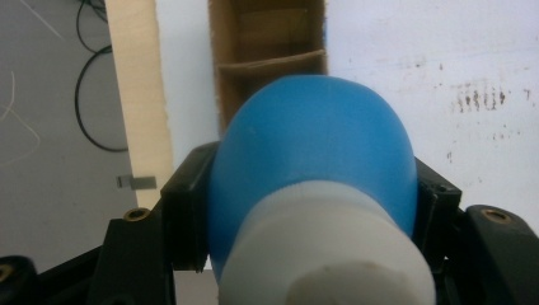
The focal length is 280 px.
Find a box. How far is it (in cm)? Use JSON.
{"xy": [266, 32], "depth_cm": 39.1}
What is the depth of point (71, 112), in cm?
115.4
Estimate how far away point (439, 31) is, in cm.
37.5
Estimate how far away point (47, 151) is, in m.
1.189
